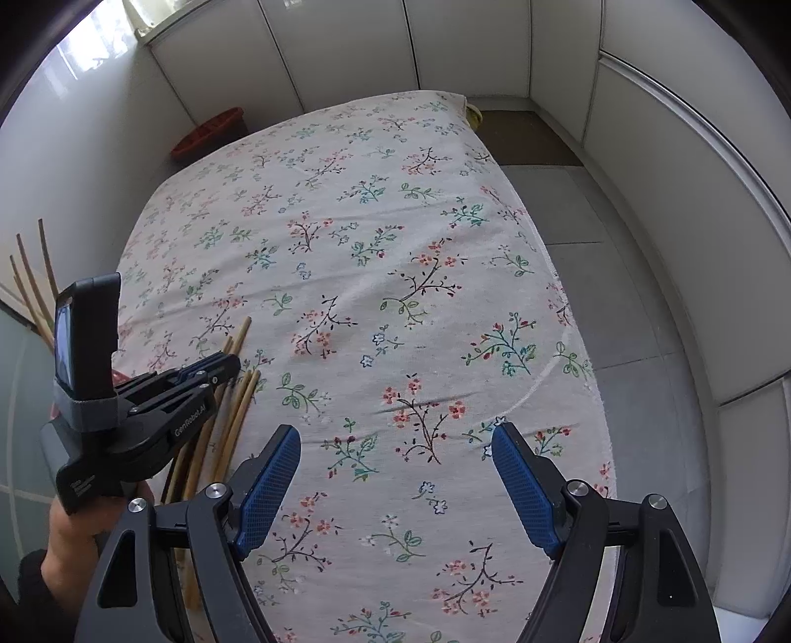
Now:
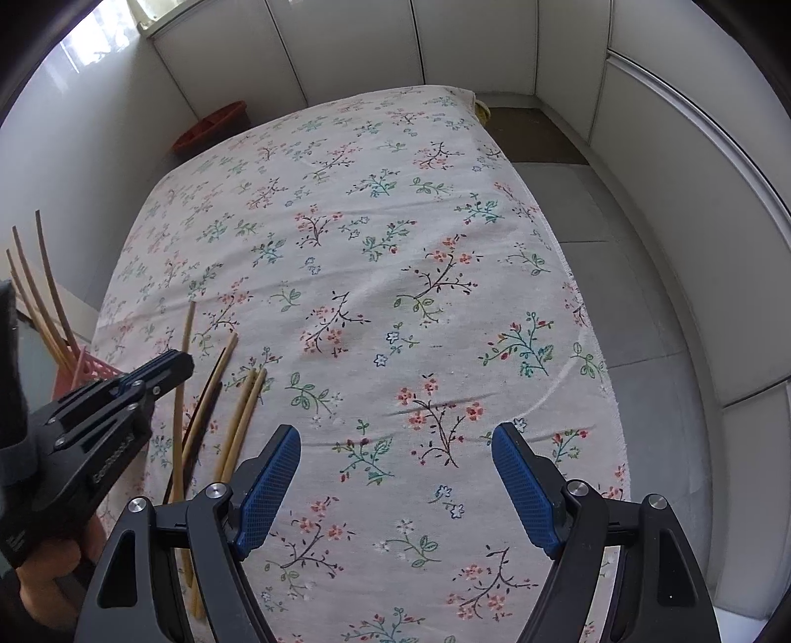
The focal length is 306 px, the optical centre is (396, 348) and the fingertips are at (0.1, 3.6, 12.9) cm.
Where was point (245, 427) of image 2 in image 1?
[239, 426]
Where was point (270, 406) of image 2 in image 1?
[263, 406]
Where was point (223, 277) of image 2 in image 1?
[219, 283]
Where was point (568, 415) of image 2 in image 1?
[551, 413]
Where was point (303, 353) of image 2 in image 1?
[294, 355]
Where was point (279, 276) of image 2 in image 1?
[272, 281]
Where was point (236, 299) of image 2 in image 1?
[231, 304]
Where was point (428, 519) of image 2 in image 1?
[413, 514]
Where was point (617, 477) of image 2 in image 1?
[602, 475]
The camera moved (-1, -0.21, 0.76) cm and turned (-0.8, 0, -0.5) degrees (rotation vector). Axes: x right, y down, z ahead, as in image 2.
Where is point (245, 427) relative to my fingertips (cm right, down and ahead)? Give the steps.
In image 1: (239, 426)
Lens distortion: too large to triangulate
Estimated depth ≈ 20.3 cm
Right of the camera ≈ -11.3 cm
Down from the camera ≈ 5.9 cm
From the fingertips = (right, down, depth) - fingertips = (-11.3, 5.9, 20.3) - (0.1, 3.6, 12.9) = (-11.4, 2.3, 7.4) cm
Would the fingertips close on that exact spot? no
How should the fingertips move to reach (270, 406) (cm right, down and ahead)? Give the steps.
In image 1: (263, 406)
Lens distortion: small
Without the rotation = (263, 406) rotated by (0.8, 0, 0.5) degrees = (263, 400)
Shift in x = 263 - 270 = -7 px, too small to triangulate
Estimated depth ≈ 20.6 cm
Right of the camera ≈ -9.2 cm
Down from the camera ≈ 4.2 cm
From the fingertips = (right, down, depth) - fingertips = (-9.2, 4.2, 20.6) - (0.1, 3.6, 12.9) = (-9.3, 0.6, 7.7) cm
Would the fingertips close on that exact spot? no
